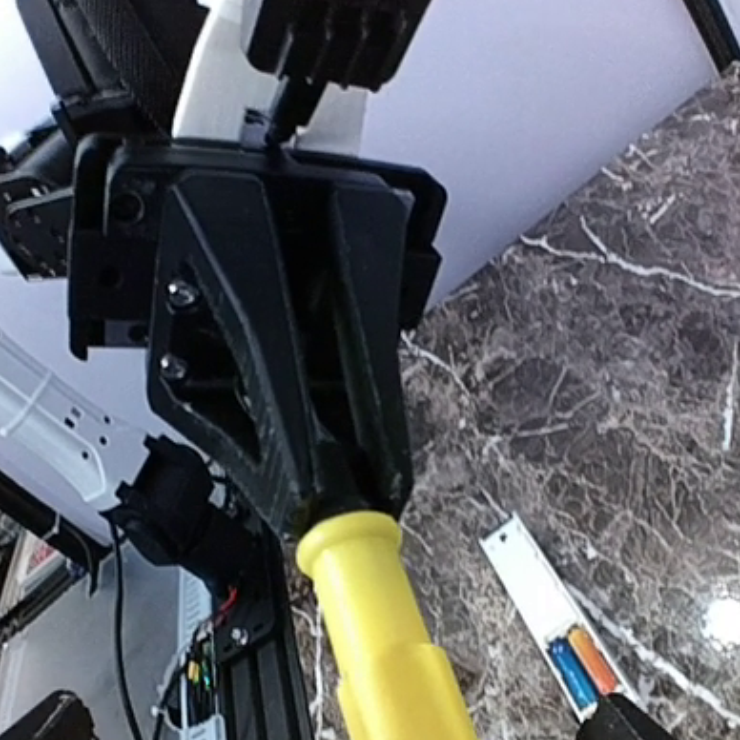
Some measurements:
**Looking at this shot, is the orange battery near (580, 641) on the right side of the fingertips?**
Yes

**Looking at the image, is the blue battery near (576, 679) to the left or to the right of the gripper's fingertips?**
Right

**Would the fingertips undershoot the blue battery near (576, 679) if the gripper advanced 0.072 m?**
Yes

